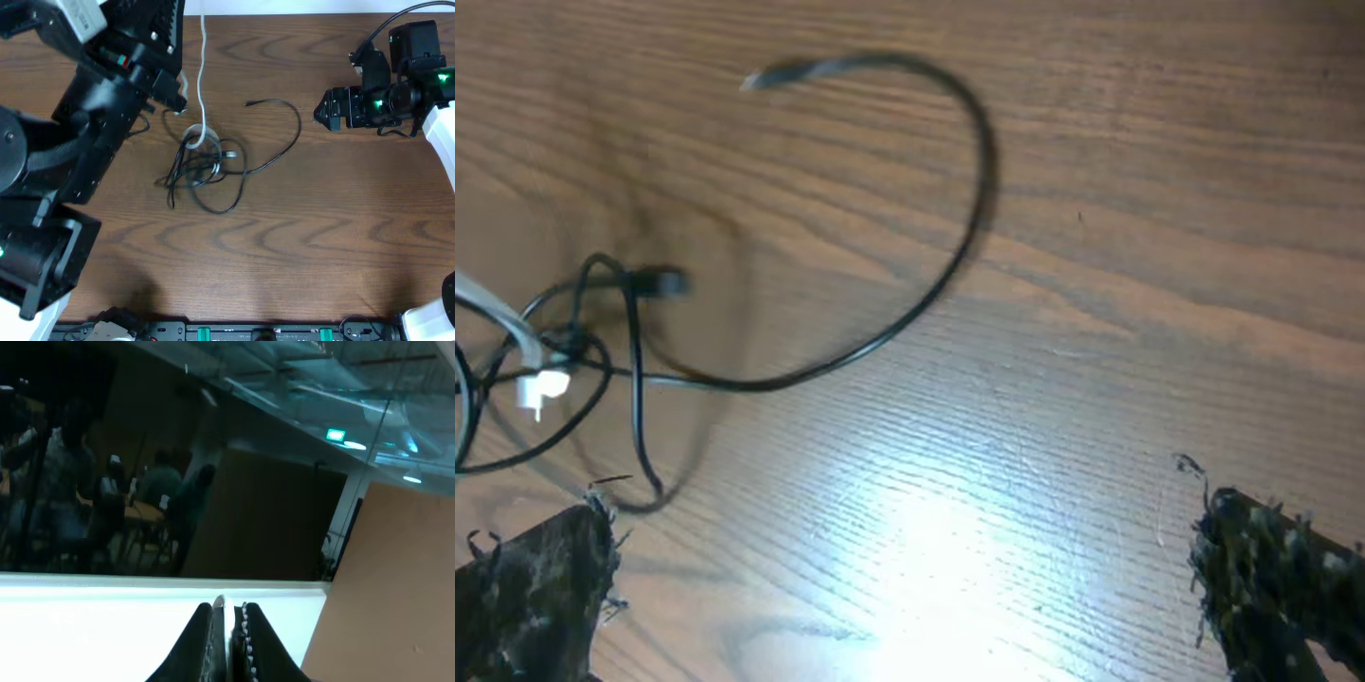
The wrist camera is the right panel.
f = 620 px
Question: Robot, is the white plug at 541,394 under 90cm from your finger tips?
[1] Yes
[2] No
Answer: [1]

